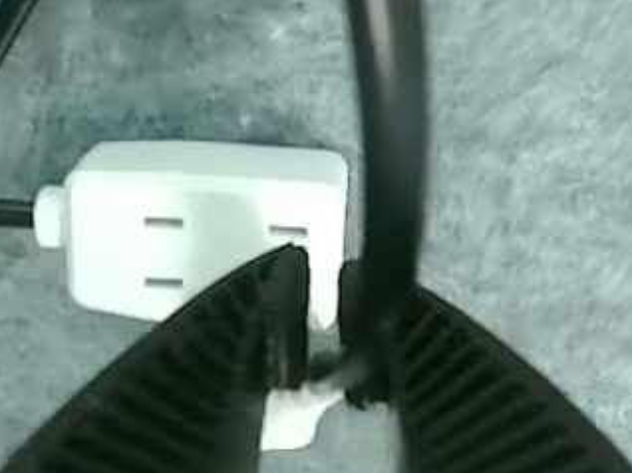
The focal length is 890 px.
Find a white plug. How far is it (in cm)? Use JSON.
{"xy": [156, 219], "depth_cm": 15.3}
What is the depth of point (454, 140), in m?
0.17
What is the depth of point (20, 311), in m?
0.18
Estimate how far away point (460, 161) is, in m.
0.17
